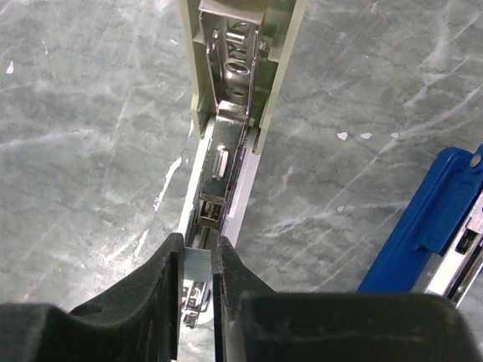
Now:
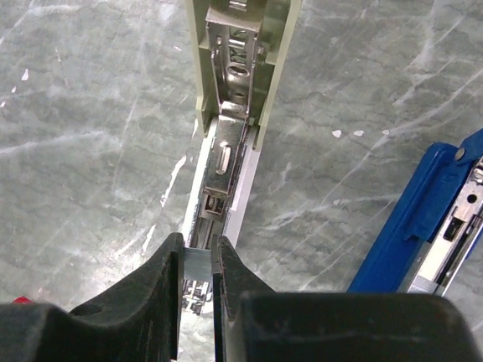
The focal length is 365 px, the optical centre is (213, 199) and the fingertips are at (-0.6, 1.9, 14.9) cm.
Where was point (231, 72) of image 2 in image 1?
[229, 69]
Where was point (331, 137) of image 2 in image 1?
[336, 139]
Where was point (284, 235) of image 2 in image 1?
[285, 243]
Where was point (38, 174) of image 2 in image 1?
[24, 174]
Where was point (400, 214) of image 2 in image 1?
[408, 222]
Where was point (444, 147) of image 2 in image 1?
[457, 152]
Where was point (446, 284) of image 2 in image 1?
[457, 300]
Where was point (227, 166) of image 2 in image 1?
[224, 171]
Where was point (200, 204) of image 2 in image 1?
[196, 209]
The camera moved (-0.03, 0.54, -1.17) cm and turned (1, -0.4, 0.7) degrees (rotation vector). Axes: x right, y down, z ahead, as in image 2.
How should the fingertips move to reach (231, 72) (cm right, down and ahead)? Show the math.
Same point in image 1: (229, 69)
Lens distortion: small
With the camera's turn undone = (229, 69) rotated by (-1, 0.4, -0.7) degrees = (230, 76)
Parallax in y = 76 - 72 = 4 px, too small to triangulate
Depth by eye ≈ 12.4 cm
Right of the camera = (x - centre x) · depth / focal length = (231 - 213) · 12.4 / 365 = 0.6 cm
Down from the camera = (y - centre y) · depth / focal length = (72 - 199) · 12.4 / 365 = -4.3 cm
Offset = (right, down, depth) - fingertips = (0.6, -4.3, 12.4) - (-0.6, 1.9, 14.9) = (1.2, -6.2, -2.5) cm
Between the fingers? no
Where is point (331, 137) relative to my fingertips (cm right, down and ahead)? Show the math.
Same point in image 1: (336, 139)
Lens distortion: small
With the camera's turn undone = (336, 139) rotated by (-1, 0.4, -0.7) degrees = (338, 144)
Parallax in x = 338 - 331 = 7 px, too small to triangulate
Depth by eye ≈ 18.8 cm
Right of the camera = (x - centre x) · depth / focal length = (331 - 213) · 18.8 / 365 = 6.1 cm
Down from the camera = (y - centre y) · depth / focal length = (137 - 199) · 18.8 / 365 = -3.2 cm
Offset = (right, down, depth) - fingertips = (6.1, -3.2, 18.8) - (-0.6, 1.9, 14.9) = (6.7, -5.1, 3.9) cm
Between the fingers? no
